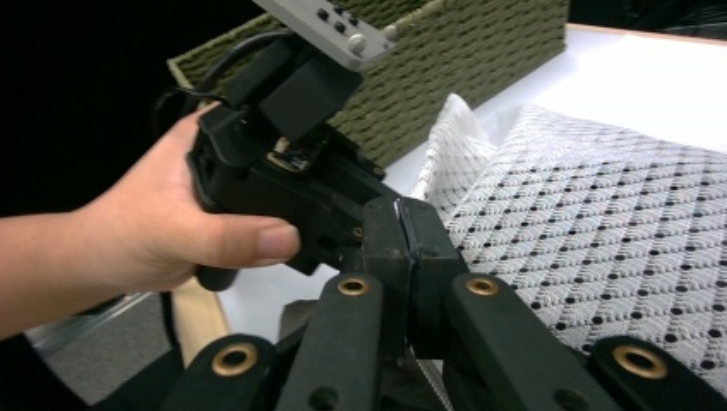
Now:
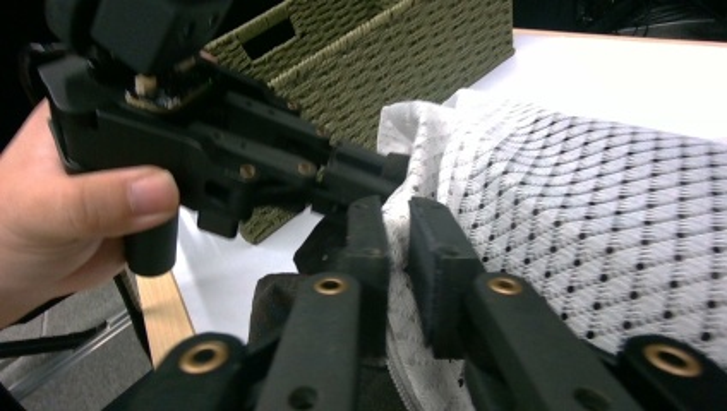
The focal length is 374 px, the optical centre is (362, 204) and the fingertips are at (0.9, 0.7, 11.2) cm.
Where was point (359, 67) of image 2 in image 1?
[406, 56]
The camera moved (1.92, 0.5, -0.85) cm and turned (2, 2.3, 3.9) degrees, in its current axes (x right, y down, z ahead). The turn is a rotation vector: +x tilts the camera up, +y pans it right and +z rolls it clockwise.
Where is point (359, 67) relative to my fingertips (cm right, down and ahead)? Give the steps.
Same point in image 1: (406, 56)
Lens distortion: small
With the camera's turn undone = (406, 56) rotated by (-2, -2.3, -3.9) degrees = (381, 69)
Parallax in x = 381 − 359 = 22 px
Pixels from centre = 381 − 362 = 19 px
Depth = (focal length × move right − pixels from centre × move ahead) / parallax = (374 × 1.92 − 19 × (-0.85)) / 22 = (718.08 − (-16.15)) / 22 = 734.23 / 22 = 33.4 cm
Right of the camera = (x − centre x) × depth / focal length = (359 − 362) × 33.4 / 374 = -0.3 cm
Down from the camera = (y − centre y) × depth / focal length = (67 − 204) × 33.4 / 374 = -12.2 cm
Offset = (right, down, depth) − fingertips = (-0.3, -12.2, 33.4) − (0.9, 0.7, 11.2) = (-1.2, -12.9, 22.2) cm
Would closing now pinch that exact spot? no
